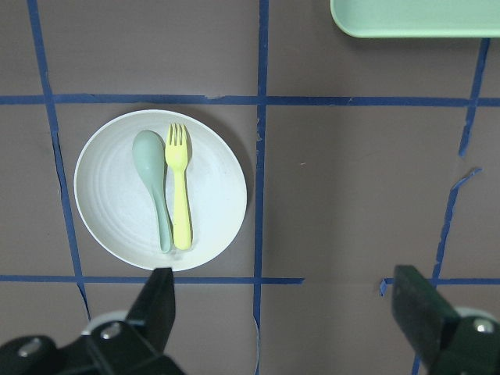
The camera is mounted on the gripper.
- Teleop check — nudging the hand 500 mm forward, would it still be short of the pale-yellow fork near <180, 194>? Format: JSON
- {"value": false}
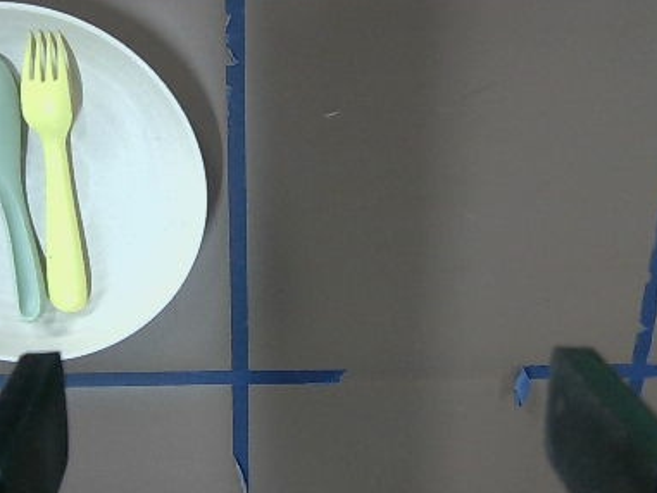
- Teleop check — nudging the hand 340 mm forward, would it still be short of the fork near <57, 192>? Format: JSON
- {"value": false}
